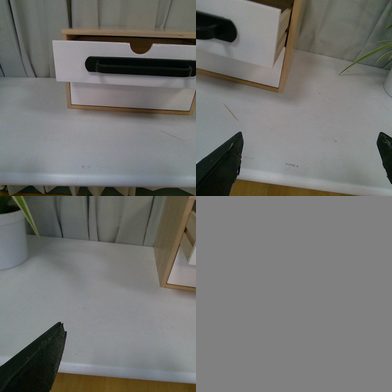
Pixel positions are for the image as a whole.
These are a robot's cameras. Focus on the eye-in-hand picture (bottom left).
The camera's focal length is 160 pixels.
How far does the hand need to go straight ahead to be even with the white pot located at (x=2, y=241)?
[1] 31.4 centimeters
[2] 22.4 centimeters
1
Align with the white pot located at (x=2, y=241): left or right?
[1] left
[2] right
1
